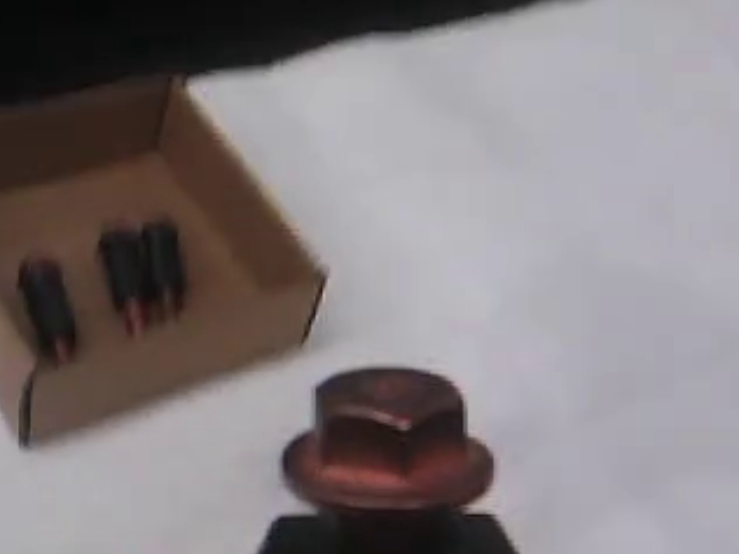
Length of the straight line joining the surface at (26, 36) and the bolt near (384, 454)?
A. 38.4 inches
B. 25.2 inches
B
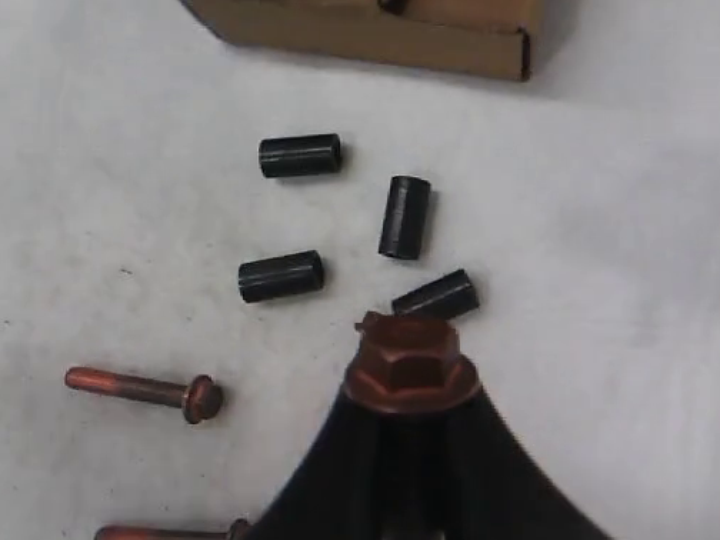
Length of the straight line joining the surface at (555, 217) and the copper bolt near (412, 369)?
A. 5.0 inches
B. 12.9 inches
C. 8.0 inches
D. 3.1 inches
C
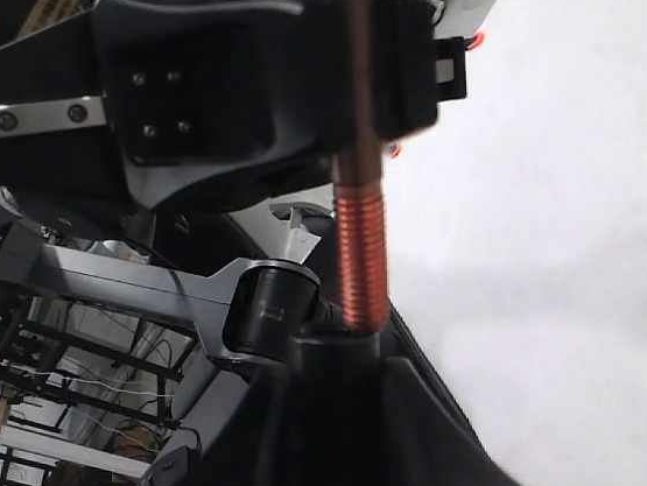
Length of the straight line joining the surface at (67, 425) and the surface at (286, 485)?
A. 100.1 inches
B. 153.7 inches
B
